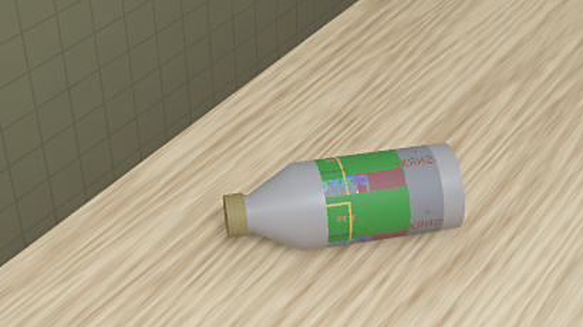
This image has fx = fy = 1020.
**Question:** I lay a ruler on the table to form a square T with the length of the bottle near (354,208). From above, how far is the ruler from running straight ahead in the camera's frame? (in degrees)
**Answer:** 11°

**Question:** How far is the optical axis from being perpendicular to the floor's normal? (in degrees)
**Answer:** 38°

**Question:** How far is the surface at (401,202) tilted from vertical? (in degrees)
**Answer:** 28°

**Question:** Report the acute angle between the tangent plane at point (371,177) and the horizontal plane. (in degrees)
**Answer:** 24°

